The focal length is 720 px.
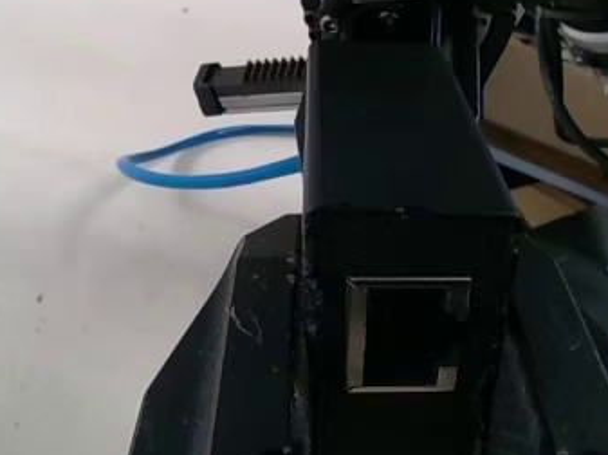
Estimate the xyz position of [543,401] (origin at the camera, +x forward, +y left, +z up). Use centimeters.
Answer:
(6.4, -2.1, -1.5)

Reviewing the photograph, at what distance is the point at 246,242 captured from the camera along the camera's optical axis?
8.6 centimetres

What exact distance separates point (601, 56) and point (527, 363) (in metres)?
0.263

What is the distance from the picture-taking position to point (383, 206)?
71 millimetres

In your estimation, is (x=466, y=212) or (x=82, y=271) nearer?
(x=466, y=212)

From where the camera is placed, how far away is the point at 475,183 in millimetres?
76

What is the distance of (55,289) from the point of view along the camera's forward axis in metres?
0.271

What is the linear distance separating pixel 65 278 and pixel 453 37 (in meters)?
0.187

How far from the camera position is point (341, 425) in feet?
0.260

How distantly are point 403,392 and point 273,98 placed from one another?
0.122 meters

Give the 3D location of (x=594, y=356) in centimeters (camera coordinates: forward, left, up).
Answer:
(6.9, -2.8, -1.2)

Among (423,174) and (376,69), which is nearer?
(423,174)

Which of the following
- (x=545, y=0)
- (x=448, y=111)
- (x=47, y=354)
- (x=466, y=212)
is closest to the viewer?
(x=466, y=212)

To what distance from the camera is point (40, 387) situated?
23.9 centimetres

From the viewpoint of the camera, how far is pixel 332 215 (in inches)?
2.76

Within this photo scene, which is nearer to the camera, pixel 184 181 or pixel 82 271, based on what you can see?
pixel 82 271

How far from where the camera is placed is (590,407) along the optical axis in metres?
0.064

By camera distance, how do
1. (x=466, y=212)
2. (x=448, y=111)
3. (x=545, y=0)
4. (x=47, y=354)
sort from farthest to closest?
(x=47, y=354) → (x=545, y=0) → (x=448, y=111) → (x=466, y=212)

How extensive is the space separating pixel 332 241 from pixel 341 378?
0.016m

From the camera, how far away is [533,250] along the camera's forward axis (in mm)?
86

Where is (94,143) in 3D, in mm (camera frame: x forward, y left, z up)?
(347, 102, 41)

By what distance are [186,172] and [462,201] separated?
29.3 cm

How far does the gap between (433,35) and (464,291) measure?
90mm
